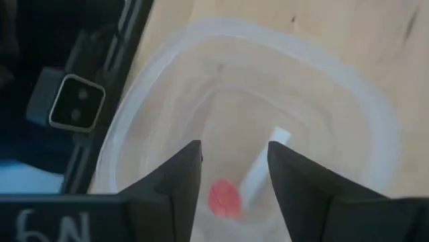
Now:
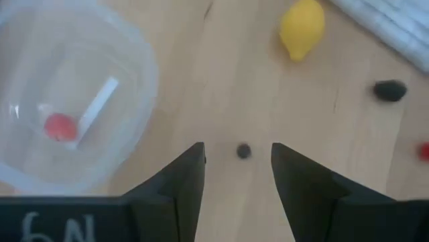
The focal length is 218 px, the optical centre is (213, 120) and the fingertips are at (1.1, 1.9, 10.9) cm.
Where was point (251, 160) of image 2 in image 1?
out of view
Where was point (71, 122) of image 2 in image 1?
[232, 189]
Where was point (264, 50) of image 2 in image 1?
out of view
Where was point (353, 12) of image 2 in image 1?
out of view
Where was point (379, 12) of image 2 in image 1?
out of view
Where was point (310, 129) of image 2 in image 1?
out of view
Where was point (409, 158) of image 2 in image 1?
out of view
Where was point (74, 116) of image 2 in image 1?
[234, 183]
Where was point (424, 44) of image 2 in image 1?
out of view
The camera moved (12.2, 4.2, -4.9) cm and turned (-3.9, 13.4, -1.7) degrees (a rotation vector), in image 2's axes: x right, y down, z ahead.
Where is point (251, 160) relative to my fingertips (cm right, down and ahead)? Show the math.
Match in image 1: out of view, so can't triangulate
Depth: about 23.1 cm
Right of the camera = (x - centre x) * depth / focal length = (251 - 213) * 23.1 / 218 = 4.0 cm
Down from the camera = (y - centre y) * depth / focal length = (160 - 120) * 23.1 / 218 = 4.2 cm
Offset = (right, down, depth) - fingertips = (4.0, 4.2, 23.1) - (1.1, 1.9, 10.9) = (2.9, 2.3, 12.2) cm
Between the fingers? no
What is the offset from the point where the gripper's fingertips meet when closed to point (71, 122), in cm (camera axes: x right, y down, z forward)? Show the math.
Match in image 1: (232, 189)
Lens distortion: small
Corrected for the turn = (232, 189) rotated by (3.9, -13.4, 1.7) degrees = (179, 173)
Parallax in x = 179 - 71 = 108 px
Pixels from centre = 179 - 213 = -34 px
Depth = (focal length * move right - pixels from centre * move ahead) / parallax = (218 * 12.2 - (-34) * (-4.9)) / 108 = (2659.6 - 166.6) / 108 = 2493 / 108 = 23.1 cm
Right of the camera: about -15.3 cm
Down from the camera: about 0.1 cm
Offset = (right, down, depth) - fingertips = (-15.3, 0.1, 23.1) - (1.1, 1.9, 10.9) = (-16.4, -1.8, 12.2) cm
Between the fingers? no
